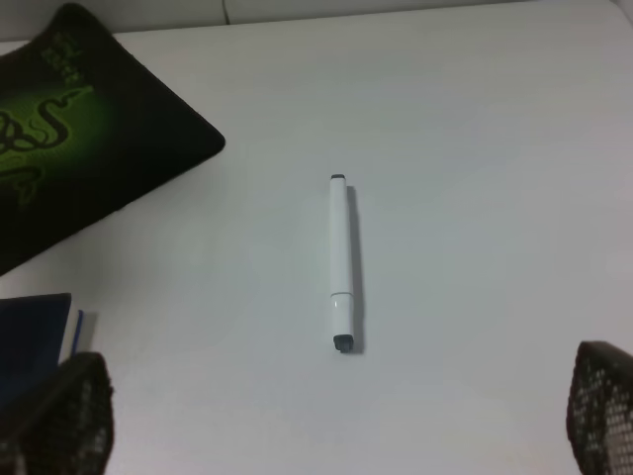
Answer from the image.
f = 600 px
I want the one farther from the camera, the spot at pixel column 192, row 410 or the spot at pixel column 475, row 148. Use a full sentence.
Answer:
Out of the spot at pixel column 192, row 410 and the spot at pixel column 475, row 148, the one further from the camera is the spot at pixel column 475, row 148.
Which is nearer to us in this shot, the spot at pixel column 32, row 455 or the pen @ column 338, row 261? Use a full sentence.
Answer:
Between the spot at pixel column 32, row 455 and the pen @ column 338, row 261, the one that comes first in depth is the spot at pixel column 32, row 455.
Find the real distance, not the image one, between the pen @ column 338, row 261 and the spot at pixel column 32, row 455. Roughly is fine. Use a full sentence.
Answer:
The direct distance between the pen @ column 338, row 261 and the spot at pixel column 32, row 455 works out to 0.34 meters.
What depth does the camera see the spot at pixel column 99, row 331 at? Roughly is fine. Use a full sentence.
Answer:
Seen from the camera, the spot at pixel column 99, row 331 lies at a depth of 0.43 meters.
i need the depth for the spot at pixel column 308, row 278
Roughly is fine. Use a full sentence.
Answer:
Relative to the camera, the spot at pixel column 308, row 278 sits at a depth of 0.45 meters.
